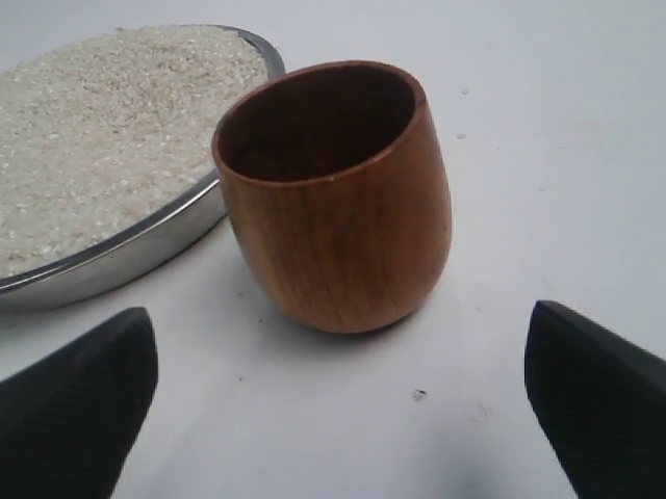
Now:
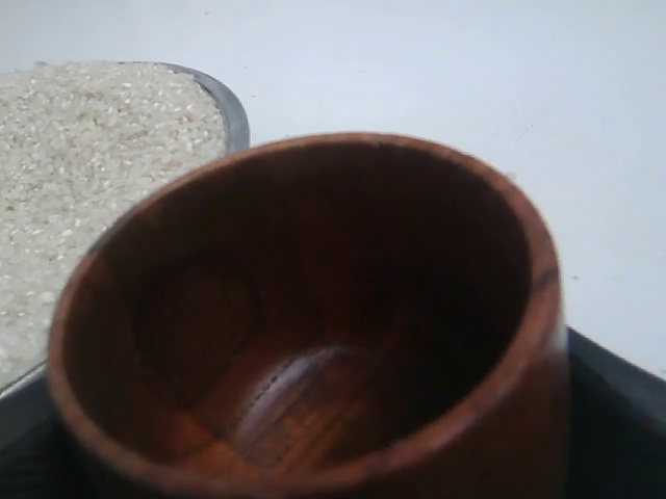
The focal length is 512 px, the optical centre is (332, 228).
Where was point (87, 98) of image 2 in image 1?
[163, 51]
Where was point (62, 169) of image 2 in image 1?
[150, 103]
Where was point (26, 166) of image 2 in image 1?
[123, 102]
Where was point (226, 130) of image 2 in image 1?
[267, 67]
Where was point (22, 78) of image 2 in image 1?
[111, 39]
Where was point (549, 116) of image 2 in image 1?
[500, 52]
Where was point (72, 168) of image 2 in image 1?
[157, 102]
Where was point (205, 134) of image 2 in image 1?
[252, 72]
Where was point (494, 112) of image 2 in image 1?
[461, 51]
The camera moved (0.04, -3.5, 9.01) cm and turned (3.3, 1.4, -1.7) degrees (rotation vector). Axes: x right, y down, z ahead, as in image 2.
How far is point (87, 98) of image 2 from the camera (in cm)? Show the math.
In image 1: (163, 51)
Lens distortion: small
With the camera's turn undone = (163, 51) rotated by (-3.3, -1.4, 1.7) degrees = (157, 77)
Parallax in x = 157 - 87 = 70 px
Pixels from centre = 157 - 332 = -175 px
Depth = (focal length * move right - pixels from centre * move ahead) / parallax = (512 * 0.04 - (-175) * 9.01) / 70 = (20.48 - (-1576.75)) / 70 = 1597.23 / 70 = 22.8 cm
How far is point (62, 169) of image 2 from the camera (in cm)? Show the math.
In image 1: (150, 103)
Lens distortion: small
With the camera's turn undone = (150, 103) rotated by (-3.3, -1.4, 1.7) degrees = (142, 127)
Parallax in x = 142 - 62 = 80 px
Pixels from centre = 142 - 332 = -190 px
Depth = (focal length * move right - pixels from centre * move ahead) / parallax = (512 * 0.04 - (-190) * 9.01) / 80 = (20.48 - (-1711.9)) / 80 = 1732.38 / 80 = 21.7 cm
